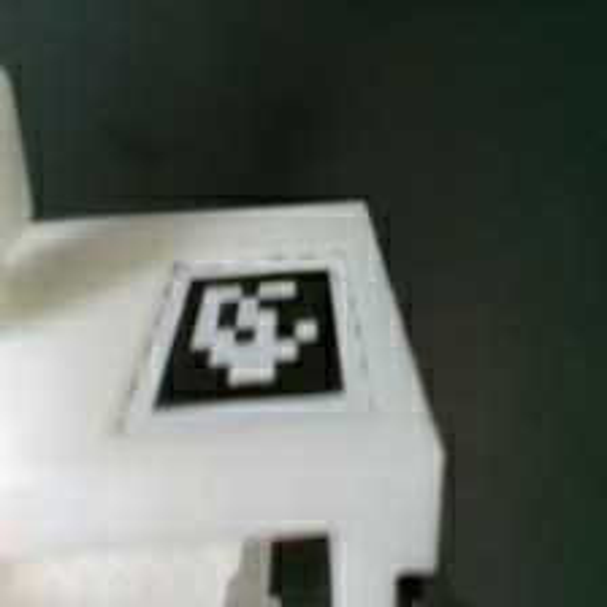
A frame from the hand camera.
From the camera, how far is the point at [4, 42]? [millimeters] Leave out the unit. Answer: 126
